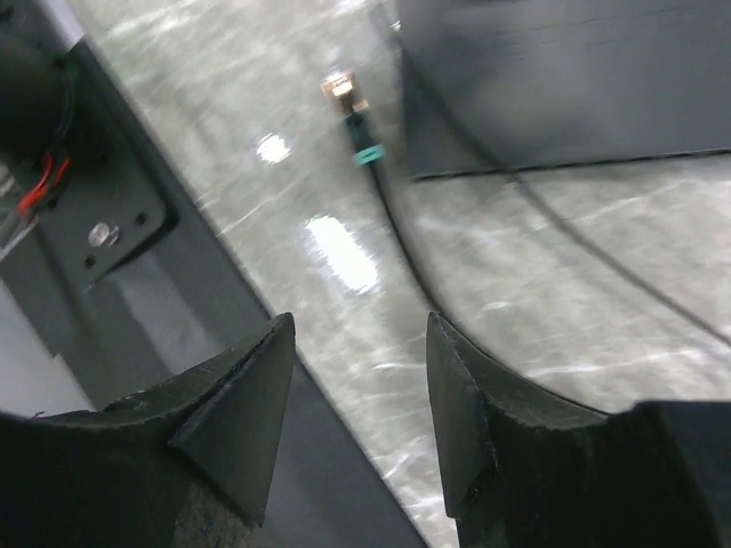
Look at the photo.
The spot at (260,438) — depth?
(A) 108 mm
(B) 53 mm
A
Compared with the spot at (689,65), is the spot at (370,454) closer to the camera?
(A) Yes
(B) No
B
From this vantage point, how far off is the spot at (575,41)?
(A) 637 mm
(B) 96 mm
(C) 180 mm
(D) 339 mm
C
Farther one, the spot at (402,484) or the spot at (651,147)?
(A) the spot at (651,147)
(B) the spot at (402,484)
B
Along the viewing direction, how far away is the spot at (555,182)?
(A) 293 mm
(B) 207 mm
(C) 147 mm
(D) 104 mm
B
